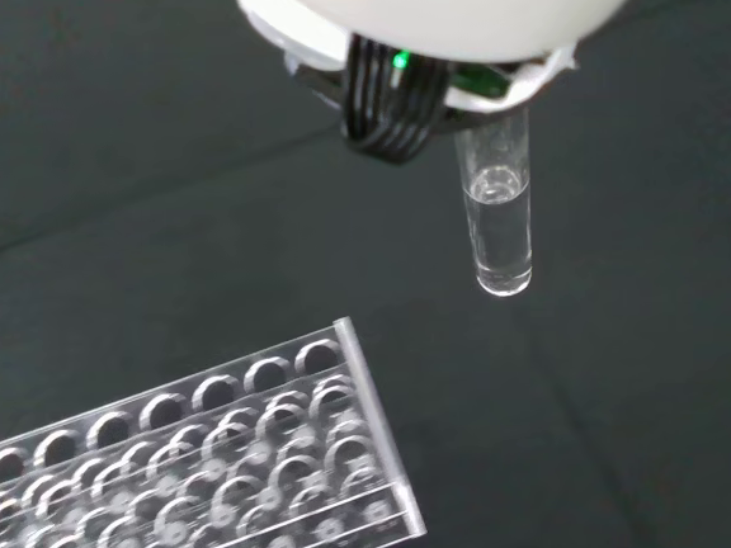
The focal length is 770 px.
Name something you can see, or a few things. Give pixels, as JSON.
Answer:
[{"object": "tube", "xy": [496, 218]}]

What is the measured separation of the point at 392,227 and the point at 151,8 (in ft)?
1.044

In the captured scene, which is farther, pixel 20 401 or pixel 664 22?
pixel 664 22

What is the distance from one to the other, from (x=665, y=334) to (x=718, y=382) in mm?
35

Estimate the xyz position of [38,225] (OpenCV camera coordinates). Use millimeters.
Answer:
(-215, -32, 517)

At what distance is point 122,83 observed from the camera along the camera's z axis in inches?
23.26

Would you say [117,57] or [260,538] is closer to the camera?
[260,538]

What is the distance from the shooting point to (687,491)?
35.7 centimetres

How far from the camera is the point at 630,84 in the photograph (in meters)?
0.512

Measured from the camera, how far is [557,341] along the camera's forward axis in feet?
1.349

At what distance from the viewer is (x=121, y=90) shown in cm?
58.6

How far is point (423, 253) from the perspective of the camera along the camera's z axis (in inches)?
18.02

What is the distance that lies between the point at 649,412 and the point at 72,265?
1.144 ft

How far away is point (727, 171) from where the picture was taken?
1.505 ft

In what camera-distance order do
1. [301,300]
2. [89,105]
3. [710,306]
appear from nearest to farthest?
[710,306]
[301,300]
[89,105]

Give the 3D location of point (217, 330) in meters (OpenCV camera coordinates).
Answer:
(-0.085, 0.033, 0.447)

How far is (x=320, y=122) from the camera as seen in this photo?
53.5 cm

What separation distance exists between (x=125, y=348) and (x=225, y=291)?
2.56 inches
